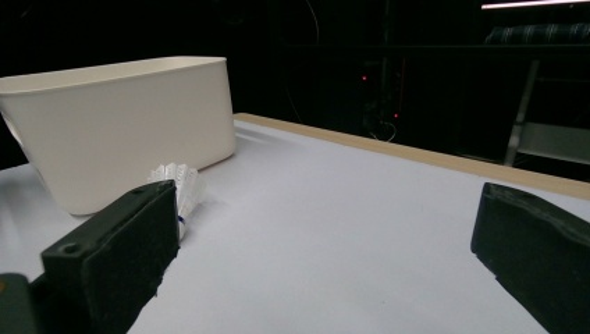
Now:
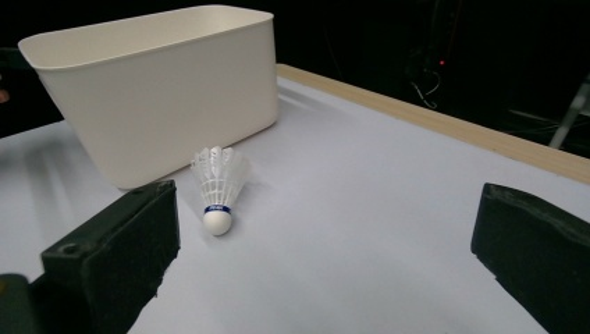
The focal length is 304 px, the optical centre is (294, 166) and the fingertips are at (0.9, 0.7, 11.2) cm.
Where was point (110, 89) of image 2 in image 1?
[71, 114]
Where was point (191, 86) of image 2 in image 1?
[149, 115]
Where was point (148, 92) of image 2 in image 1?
[107, 118]
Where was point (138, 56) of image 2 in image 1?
[98, 84]
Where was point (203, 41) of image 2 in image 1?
[161, 75]
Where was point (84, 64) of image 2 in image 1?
[47, 90]
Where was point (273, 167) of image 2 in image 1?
[231, 189]
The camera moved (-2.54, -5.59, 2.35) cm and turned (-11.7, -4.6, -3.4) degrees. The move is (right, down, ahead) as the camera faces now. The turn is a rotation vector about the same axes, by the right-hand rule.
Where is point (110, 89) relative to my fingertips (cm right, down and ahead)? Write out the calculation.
In image 1: (71, 114)
Lens distortion: small
Corrected for the turn = (71, 114) rotated by (11.7, 4.6, 3.4) degrees = (100, 39)
Shift in y = 39 - 89 = -50 px
Pixels from centre = 39 - 166 = -127 px
Depth = (focal length · move down - pixels from centre · move ahead) / shift = (304 · (-5.59) - (-127) · 2.35) / (-50) = (-1699.36 - (-298.45)) / (-50) = -1400.91 / (-50) = 28.0 cm
Right of the camera ≈ -17.1 cm
Down from the camera ≈ -7.2 cm
From the fingertips = (right, down, depth) - fingertips = (-17.1, -7.2, 28.0) - (0.9, 0.7, 11.2) = (-18.0, -7.9, 16.8) cm
Would closing now pinch that exact spot? no
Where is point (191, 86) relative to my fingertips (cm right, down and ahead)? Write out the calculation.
In image 1: (149, 115)
Lens distortion: small
Corrected for the turn = (149, 115) rotated by (11.7, 4.6, 3.4) degrees = (176, 43)
Shift in y = 43 - 86 = -43 px
Pixels from centre = 43 - 166 = -123 px
Depth = (focal length · move down - pixels from centre · move ahead) / shift = (304 · (-5.59) - (-123) · 2.35) / (-43) = (-1699.36 - (-289.05)) / (-43) = -1410.31 / (-43) = 32.8 cm
Right of the camera = (x - centre x) · depth / focal length = (191 - 294) · 32.8 / 304 = -11.1 cm
Down from the camera = (y - centre y) · depth / focal length = (86 - 166) · 32.8 / 304 = -8.6 cm
From the fingertips = (right, down, depth) - fingertips = (-11.1, -8.6, 32.8) - (0.9, 0.7, 11.2) = (-12.0, -9.3, 21.6) cm
Would closing now pinch that exact spot? no
